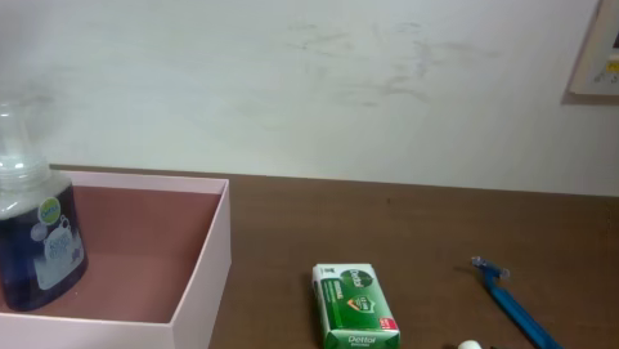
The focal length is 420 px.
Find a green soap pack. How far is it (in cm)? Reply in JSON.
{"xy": [359, 325], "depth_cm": 31.5}
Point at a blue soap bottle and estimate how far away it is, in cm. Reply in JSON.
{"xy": [25, 204], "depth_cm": 31.8}
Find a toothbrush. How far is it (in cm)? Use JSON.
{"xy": [493, 273], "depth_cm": 40.5}
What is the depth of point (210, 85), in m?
0.578
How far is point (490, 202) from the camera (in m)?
0.569
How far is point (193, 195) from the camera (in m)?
0.387
